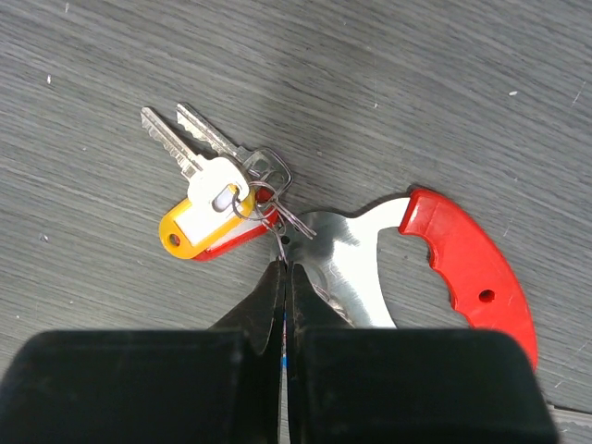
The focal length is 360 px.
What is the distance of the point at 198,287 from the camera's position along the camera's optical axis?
6.74 inches

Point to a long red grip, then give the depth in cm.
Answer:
(462, 268), 15.7 cm

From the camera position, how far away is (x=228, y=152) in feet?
0.47

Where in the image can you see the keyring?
(264, 183)

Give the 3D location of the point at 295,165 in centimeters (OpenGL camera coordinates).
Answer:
(0.2, 2.4, -14.6)

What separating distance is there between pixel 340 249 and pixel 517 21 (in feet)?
0.34

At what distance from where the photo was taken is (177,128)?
0.468 ft

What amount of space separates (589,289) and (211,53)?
0.19 metres

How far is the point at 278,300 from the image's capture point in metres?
0.10

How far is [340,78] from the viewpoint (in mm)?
132

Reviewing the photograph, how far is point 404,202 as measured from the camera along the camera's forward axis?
0.486ft

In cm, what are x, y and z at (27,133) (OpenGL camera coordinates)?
(-10.7, 3.8, -14.6)

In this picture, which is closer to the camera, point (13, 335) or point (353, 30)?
point (353, 30)

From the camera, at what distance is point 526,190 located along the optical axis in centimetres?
14.5

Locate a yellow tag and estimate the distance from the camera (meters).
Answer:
[190, 232], 0.154 meters

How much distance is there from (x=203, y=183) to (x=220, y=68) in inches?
1.71

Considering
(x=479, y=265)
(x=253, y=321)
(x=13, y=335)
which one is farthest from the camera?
(x=13, y=335)

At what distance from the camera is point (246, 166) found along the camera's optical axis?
146mm

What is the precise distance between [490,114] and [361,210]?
60mm

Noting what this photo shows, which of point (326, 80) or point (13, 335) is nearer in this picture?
point (326, 80)
